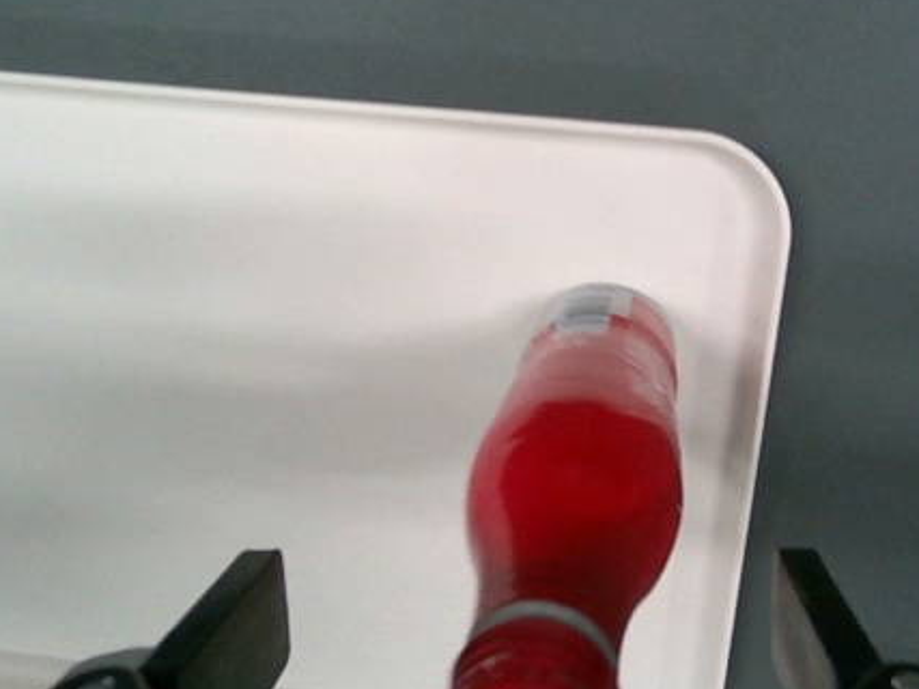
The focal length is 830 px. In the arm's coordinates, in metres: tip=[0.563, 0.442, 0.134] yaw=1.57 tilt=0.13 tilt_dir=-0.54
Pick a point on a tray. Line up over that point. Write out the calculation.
Tray: at (192, 328)
Going straight down, the gripper lands at: (521, 565)
Offset right in the picture: about -0.148 m
Offset up in the picture: about -0.002 m
Picture right, in the arm's axes = (cos(yaw), sin(yaw)) = (cos(1.57), sin(1.57)) = (0.001, 1.000)
Picture up, in the arm's axes = (-sin(yaw), cos(yaw)) = (-1.000, 0.001)
Move = offset right * picture right + offset up * picture up = -0.148 * (0.001, 1.000) + (-0.002) * (-1.000, 0.001) = (0.002, -0.148) m
New position = tip + move = (0.563, 0.442) + (0.002, -0.148) = (0.565, 0.294) m
Length of the move = sqrt(0.002^2 + (-0.148)^2) = 0.148 m
Lined up before the move (within 0.02 m)? 0.148 >= 0.02, so no
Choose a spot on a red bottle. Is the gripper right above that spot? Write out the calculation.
Red bottle: at (575, 489)
Going straight down, the gripper lands at: (521, 565)
Offset right in the picture: about 0.009 m
Offset up in the picture: about 0.007 m
Picture right, in the arm's axes = (cos(yaw), sin(yaw)) = (cos(1.57), sin(1.57)) = (0.001, 1.000)
Picture up, in the arm's axes = (-sin(yaw), cos(yaw)) = (-1.000, 0.001)
Move = offset right * picture right + offset up * picture up = 0.009 * (0.001, 1.000) + 0.007 * (-1.000, 0.001) = (-0.007, 0.009) m
New position = tip + move = (0.563, 0.442) + (-0.007, 0.009) = (0.556, 0.451) m
Length of the move = sqrt((-0.007)^2 + 0.009^2) = 0.011 m
Lined up (within 0.02 m)? 0.011 < 0.02, so yes
